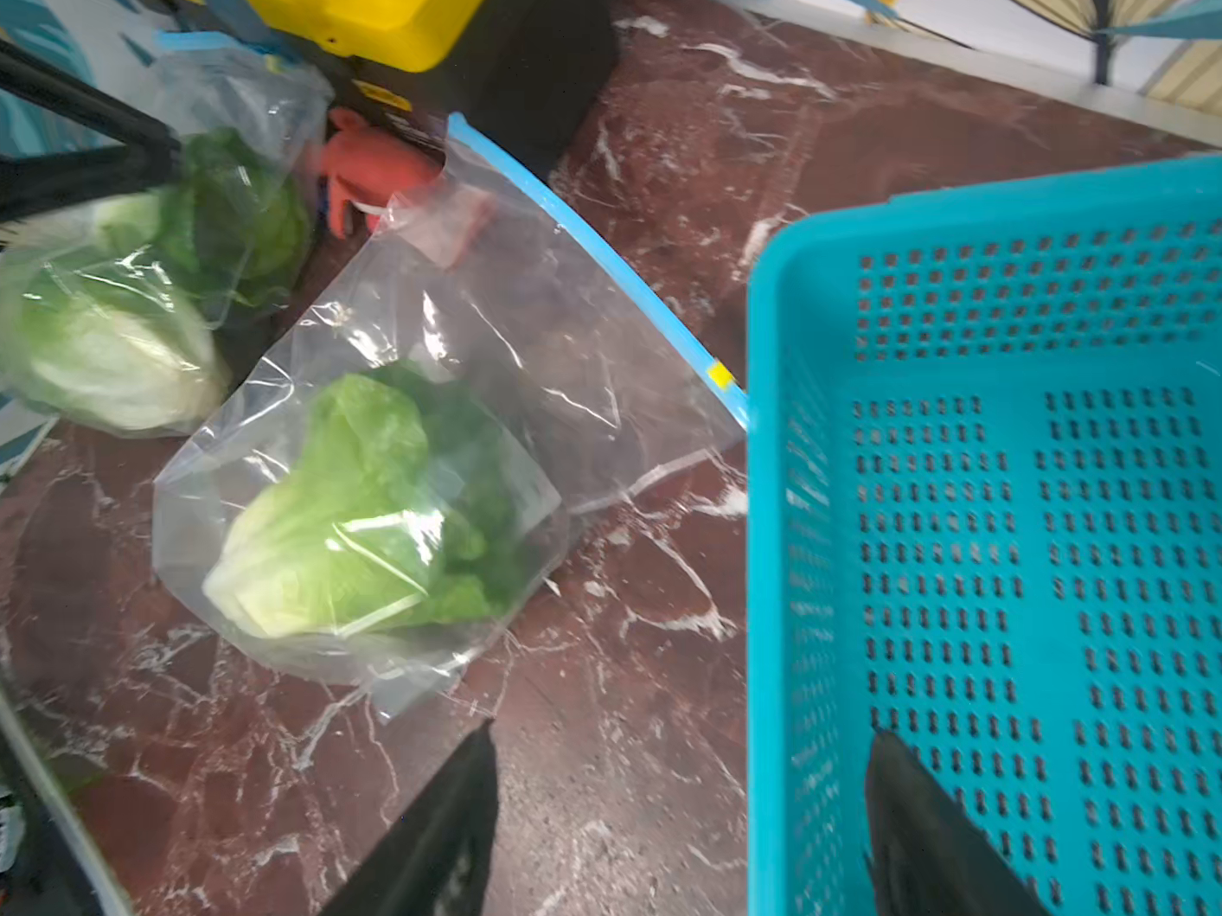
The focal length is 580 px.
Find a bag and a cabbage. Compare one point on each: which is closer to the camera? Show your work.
Bag: pixel (111, 292), depth ~ 38.6 cm
Cabbage: pixel (376, 541), depth ~ 27.9 cm
Compare the depths: 27.9 < 38.6
Closer to the camera: cabbage
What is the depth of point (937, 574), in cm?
30.5
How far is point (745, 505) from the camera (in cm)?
34.3
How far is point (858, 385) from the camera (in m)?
0.341
